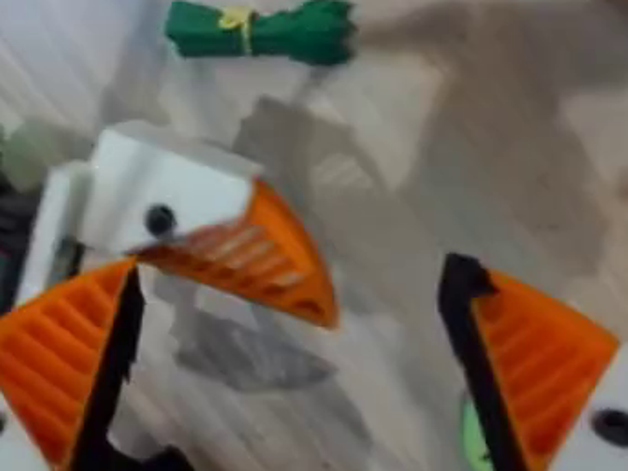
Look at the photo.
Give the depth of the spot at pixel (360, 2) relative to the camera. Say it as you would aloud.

Thirty-five centimetres

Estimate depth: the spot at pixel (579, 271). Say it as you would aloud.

Thirty-seven centimetres

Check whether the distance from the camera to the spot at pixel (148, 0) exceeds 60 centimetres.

No

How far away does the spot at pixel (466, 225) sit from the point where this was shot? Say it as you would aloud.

Thirty-eight centimetres

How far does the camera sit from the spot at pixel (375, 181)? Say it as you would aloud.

Thirty-eight centimetres

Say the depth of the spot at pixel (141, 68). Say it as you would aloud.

Thirty-nine centimetres

